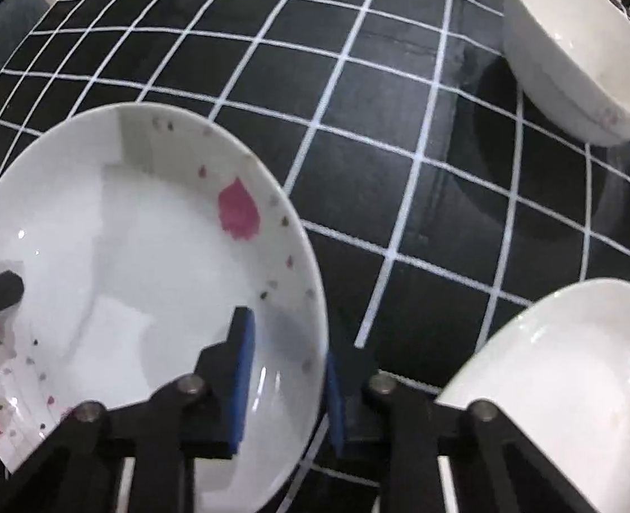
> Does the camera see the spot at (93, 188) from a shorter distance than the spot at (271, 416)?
no
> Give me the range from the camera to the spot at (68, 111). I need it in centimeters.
16.2
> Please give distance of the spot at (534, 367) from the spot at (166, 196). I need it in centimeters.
17.1
